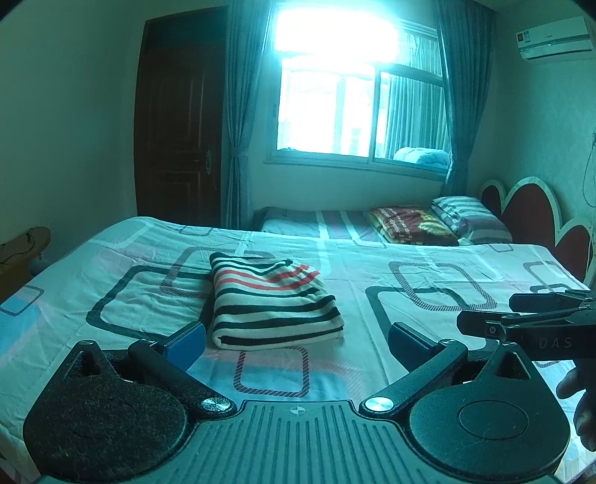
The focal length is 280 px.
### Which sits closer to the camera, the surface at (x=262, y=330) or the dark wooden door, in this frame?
the surface at (x=262, y=330)

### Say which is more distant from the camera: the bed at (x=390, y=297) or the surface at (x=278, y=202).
the surface at (x=278, y=202)

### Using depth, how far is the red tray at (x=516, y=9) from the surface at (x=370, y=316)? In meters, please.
I can't find the red tray in this picture.

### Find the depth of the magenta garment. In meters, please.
I don't see any magenta garment in this image.

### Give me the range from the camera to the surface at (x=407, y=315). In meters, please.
0.57 m

